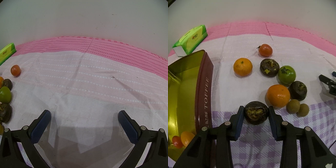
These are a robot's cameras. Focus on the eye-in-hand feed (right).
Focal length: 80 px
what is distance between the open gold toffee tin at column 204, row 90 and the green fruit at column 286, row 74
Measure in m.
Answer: 0.149 m
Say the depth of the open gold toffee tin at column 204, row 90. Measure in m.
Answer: 0.119 m
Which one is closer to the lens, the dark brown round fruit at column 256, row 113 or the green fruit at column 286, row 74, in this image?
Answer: the dark brown round fruit
